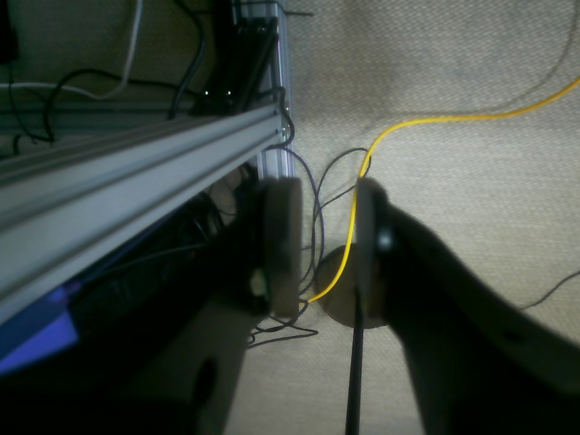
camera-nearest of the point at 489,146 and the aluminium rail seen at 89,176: The aluminium rail seen at 89,176.
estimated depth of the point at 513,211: 0.625 meters.
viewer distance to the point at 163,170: 0.287 meters.
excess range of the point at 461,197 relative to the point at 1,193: 0.461 meters.
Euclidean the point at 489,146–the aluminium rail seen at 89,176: 0.631 meters.
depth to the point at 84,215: 0.216 meters.
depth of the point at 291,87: 0.642 meters.
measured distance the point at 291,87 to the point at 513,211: 0.509 meters.
